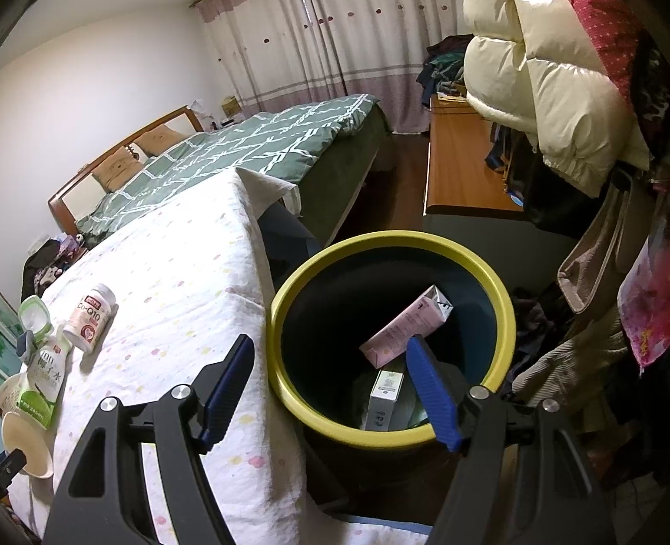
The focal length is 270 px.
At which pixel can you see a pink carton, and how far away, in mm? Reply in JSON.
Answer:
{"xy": [402, 331], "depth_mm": 302}

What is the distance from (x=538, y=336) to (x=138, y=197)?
213.3 cm

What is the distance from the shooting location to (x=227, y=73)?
2488mm

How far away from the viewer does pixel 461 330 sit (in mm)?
284

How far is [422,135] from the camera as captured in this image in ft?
8.188

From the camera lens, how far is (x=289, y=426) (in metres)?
0.174

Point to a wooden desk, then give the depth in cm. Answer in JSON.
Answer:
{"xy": [458, 161], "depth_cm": 68.0}

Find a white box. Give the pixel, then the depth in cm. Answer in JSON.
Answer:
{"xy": [386, 396], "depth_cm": 28.3}

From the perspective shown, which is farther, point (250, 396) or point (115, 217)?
point (115, 217)

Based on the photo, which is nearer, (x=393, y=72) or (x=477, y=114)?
(x=477, y=114)

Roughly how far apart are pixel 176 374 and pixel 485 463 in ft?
0.677

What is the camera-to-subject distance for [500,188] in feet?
1.763

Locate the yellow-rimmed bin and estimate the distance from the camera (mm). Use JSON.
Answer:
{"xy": [393, 239], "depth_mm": 304}

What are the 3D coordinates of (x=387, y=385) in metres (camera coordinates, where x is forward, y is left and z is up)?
(0.301, -0.065, -0.137)

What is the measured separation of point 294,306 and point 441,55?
2.221 meters

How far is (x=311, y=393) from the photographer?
0.819 ft

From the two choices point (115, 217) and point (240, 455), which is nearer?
point (240, 455)

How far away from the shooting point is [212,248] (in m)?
0.282

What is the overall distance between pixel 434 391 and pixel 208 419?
0.248 ft

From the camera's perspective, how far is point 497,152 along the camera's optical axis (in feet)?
1.963

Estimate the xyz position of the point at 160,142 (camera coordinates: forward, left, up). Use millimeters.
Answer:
(1997, 1725, 1287)
